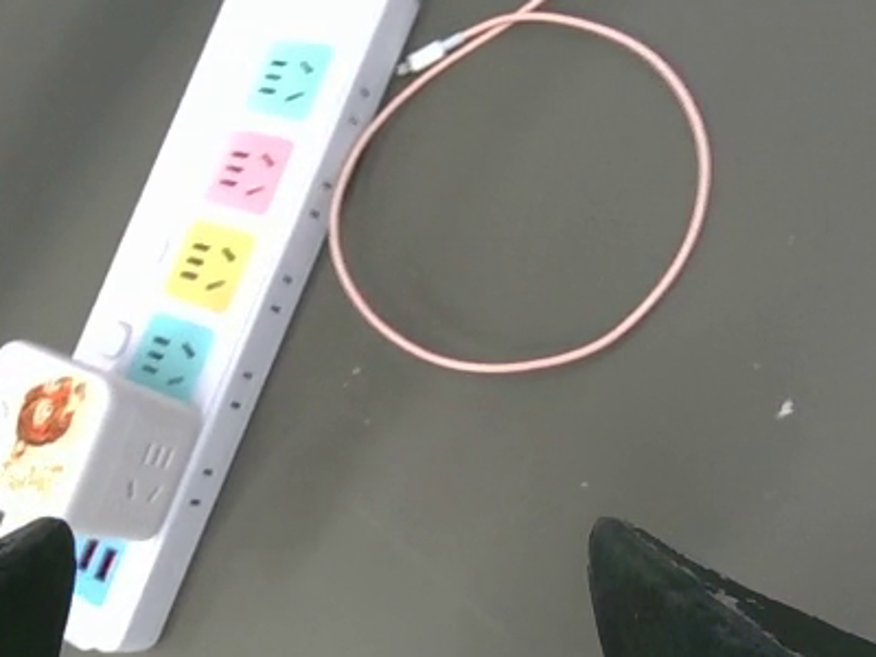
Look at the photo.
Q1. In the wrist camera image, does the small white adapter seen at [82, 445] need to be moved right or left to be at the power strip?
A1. Right.

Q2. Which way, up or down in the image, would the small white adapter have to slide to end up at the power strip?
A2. Up.

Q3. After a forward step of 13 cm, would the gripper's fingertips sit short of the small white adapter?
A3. No.

